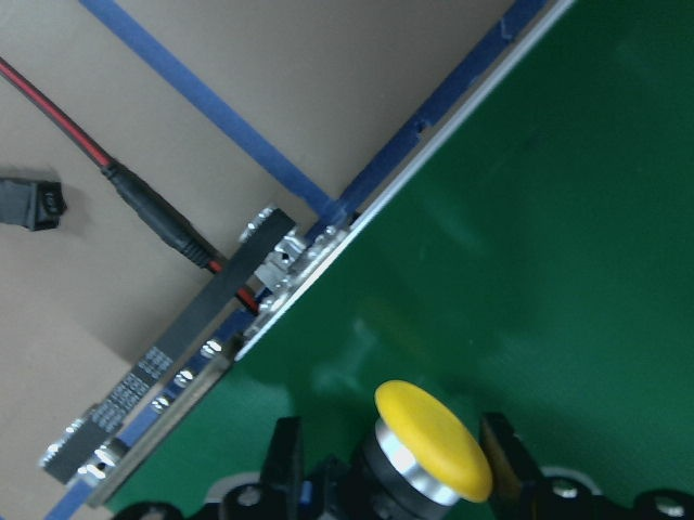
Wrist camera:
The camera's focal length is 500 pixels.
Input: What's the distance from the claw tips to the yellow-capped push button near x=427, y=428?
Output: 2.5 cm
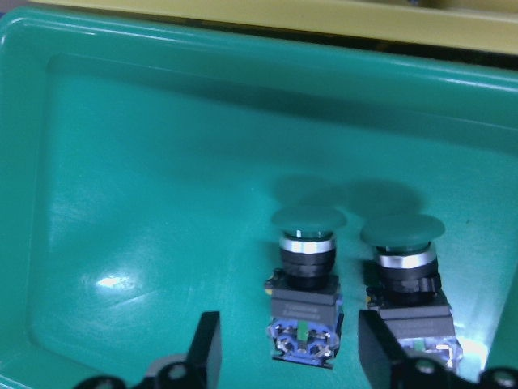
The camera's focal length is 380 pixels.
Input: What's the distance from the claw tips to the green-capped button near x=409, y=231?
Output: 7.2 cm
